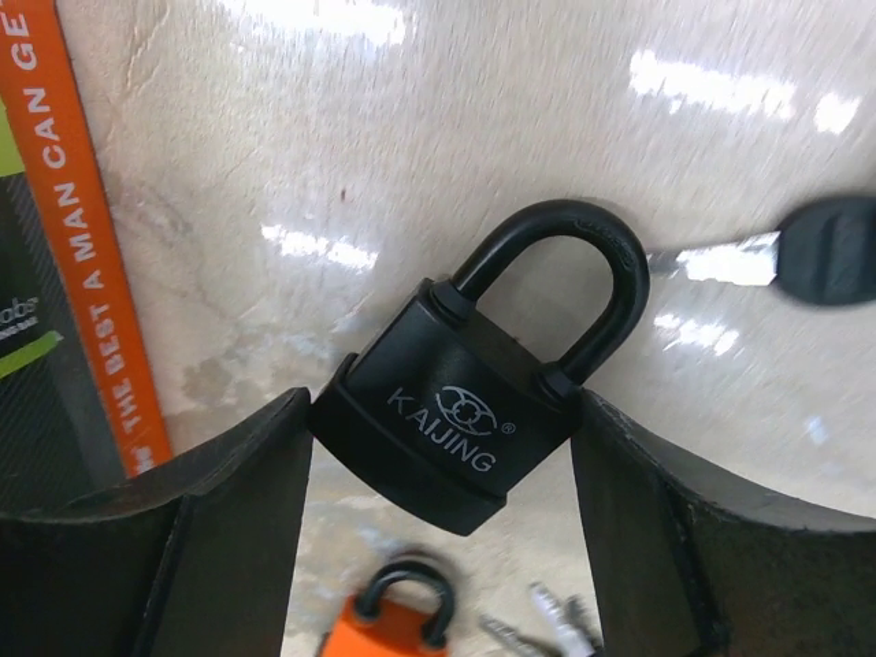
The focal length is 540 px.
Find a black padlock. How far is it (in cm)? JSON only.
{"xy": [445, 411], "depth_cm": 12.6}
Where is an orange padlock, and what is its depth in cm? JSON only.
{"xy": [375, 626], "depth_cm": 18.9}
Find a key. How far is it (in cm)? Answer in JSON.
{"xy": [819, 256], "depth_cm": 12.1}
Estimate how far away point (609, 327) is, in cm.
12.8
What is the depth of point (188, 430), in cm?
18.2
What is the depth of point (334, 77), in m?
0.126
